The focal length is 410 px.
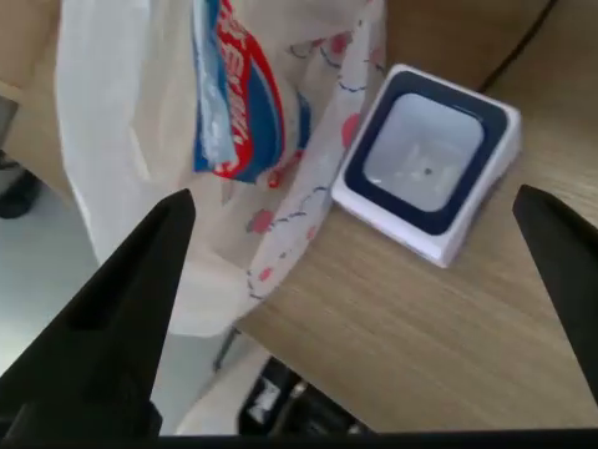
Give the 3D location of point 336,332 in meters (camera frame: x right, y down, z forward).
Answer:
(0.031, 0.087, 0.325)

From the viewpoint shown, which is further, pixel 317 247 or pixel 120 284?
pixel 317 247

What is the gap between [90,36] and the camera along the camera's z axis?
9.85 inches

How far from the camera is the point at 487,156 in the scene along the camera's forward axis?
24.7 cm

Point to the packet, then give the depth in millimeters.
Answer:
(234, 94), 279 millimeters

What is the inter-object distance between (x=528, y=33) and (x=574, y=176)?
4.55 inches

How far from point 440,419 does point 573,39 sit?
0.291 meters

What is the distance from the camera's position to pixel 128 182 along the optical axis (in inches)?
11.76

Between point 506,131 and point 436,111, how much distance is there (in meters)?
0.045

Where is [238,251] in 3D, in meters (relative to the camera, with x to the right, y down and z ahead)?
(-0.052, 0.023, 0.356)

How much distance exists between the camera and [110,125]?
0.908 feet

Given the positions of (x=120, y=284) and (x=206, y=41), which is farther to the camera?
(x=206, y=41)

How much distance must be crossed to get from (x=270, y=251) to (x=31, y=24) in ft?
1.714

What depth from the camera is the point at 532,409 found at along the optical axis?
0.258m

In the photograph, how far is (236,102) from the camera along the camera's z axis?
0.924ft

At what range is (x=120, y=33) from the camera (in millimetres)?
250

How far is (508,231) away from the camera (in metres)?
0.282

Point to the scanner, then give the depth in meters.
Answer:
(427, 162), 0.255 meters

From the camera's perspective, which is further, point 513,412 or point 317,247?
point 317,247

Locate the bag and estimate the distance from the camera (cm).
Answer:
(135, 187), 30.2 cm
